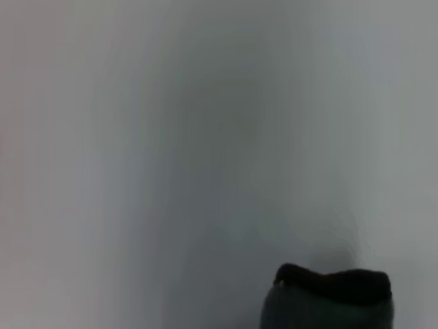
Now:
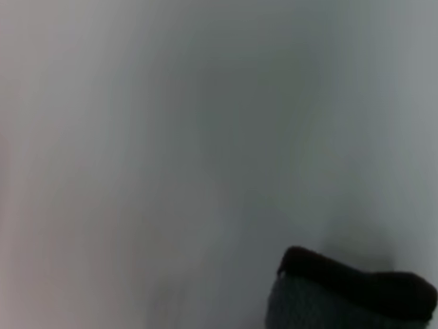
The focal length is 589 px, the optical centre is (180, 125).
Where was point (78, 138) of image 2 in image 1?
[69, 196]
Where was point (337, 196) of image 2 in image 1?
[258, 237]
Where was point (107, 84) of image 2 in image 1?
[91, 155]
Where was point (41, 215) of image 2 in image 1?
[41, 254]
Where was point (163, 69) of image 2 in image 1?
[132, 145]
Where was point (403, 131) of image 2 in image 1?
[303, 189]
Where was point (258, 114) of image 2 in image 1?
[201, 177]
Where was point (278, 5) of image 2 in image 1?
[214, 98]
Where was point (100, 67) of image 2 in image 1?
[85, 143]
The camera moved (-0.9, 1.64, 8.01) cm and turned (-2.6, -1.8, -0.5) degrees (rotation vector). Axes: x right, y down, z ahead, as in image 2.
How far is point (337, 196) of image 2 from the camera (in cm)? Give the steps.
In image 1: (258, 237)
Lens distortion: small
Without the rotation = (258, 237) rotated by (2.6, 1.8, 0.5) degrees = (275, 211)
Disparity in x = 275 - 337 = -62 px
Pixels from centre = 275 - 180 = 95 px
Depth = (focal length · move right - pixels from centre · move ahead) / disparity = (589 · (-0.9) - 95 · 8.01) / (-62) = (-530.1 - 760.95) / (-62) = -1291.05 / (-62) = 20.8 cm
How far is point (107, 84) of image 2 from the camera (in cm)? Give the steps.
In image 1: (91, 155)
Lens distortion: small
Without the rotation = (91, 155) rotated by (2.6, 1.8, 0.5) degrees = (110, 127)
Disparity in y = 127 - 84 = 43 px
Pixels from centre = 127 - 125 = 2 px
Depth = (focal length · move down - pixels from centre · move ahead) / disparity = (589 · 1.64 - 2 · 8.01) / 43 = (965.96 - 16.02) / 43 = 949.94 / 43 = 22.1 cm
